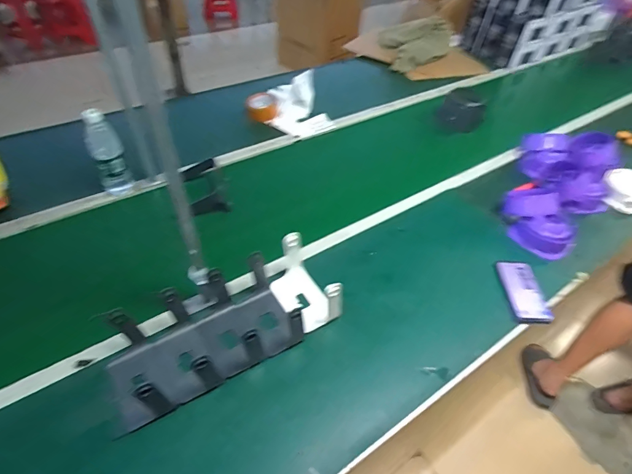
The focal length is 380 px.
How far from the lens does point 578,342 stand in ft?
4.574

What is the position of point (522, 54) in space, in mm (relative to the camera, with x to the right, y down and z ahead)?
(972, -857, 1811)

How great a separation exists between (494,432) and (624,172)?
95.2cm

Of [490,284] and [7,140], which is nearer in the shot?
[490,284]

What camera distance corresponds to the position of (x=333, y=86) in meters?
1.500

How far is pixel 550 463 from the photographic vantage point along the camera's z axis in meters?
1.314

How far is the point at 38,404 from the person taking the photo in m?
0.676

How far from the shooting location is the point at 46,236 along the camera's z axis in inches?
41.50

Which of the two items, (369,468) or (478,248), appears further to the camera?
(369,468)

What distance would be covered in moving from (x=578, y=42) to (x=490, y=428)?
2.086 metres

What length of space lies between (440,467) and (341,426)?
0.895 meters

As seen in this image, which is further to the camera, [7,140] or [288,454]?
[7,140]

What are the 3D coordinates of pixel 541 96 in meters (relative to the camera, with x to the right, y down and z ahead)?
(1.356, -0.848, 2.314)

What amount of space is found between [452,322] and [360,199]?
846mm

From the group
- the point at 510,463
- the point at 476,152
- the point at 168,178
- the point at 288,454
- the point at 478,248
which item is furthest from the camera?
the point at 476,152

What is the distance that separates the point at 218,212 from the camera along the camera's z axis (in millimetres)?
1037

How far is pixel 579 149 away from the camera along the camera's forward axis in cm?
123.2

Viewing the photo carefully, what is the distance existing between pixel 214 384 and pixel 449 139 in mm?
1414

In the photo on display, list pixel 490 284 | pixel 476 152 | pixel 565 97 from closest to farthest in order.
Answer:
1. pixel 490 284
2. pixel 476 152
3. pixel 565 97

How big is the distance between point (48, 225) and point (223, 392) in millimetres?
716

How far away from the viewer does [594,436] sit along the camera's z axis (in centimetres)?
148.3

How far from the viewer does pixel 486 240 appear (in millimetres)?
1045

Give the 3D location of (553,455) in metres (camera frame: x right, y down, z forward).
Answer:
(0.825, 0.758, 1.335)
